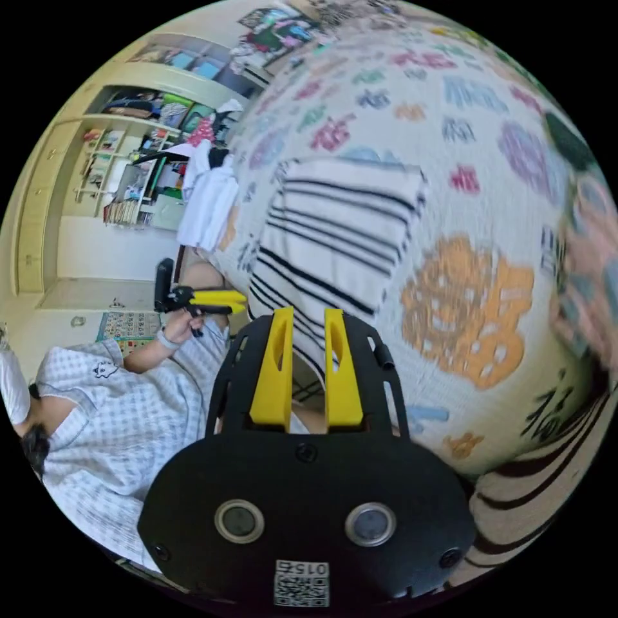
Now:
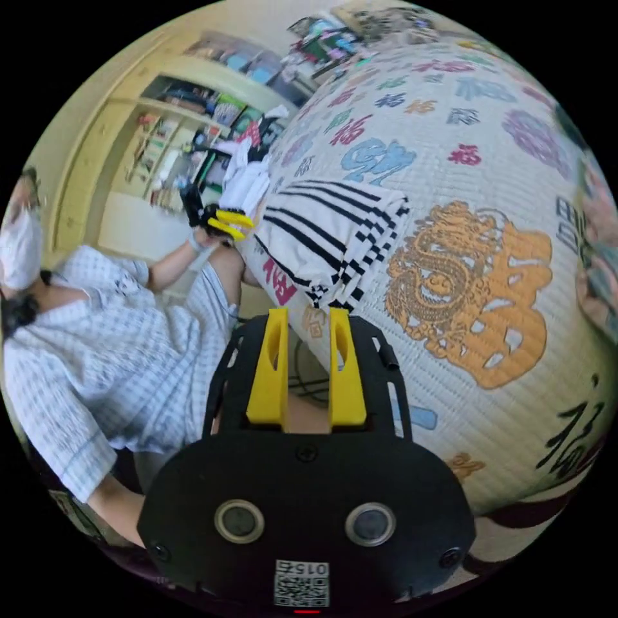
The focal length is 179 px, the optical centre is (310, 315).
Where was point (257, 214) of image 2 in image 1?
[230, 225]
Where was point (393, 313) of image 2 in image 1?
[409, 340]
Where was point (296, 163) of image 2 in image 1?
[269, 166]
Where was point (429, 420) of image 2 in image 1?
[443, 415]
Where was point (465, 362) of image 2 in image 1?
[466, 373]
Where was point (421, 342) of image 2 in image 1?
[434, 362]
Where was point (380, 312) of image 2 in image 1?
[398, 339]
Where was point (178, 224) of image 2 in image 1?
[135, 236]
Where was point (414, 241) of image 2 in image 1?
[423, 275]
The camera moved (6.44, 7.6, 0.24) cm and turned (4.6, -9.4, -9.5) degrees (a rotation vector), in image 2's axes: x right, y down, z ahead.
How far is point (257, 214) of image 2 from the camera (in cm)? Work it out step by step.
Same point in image 1: (230, 225)
Lens distortion: too large to triangulate
Estimated depth ~ 55.3 cm
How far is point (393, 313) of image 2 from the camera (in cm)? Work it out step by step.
Same point in image 1: (409, 340)
Lens distortion: too large to triangulate
Estimated depth ~ 18.7 cm
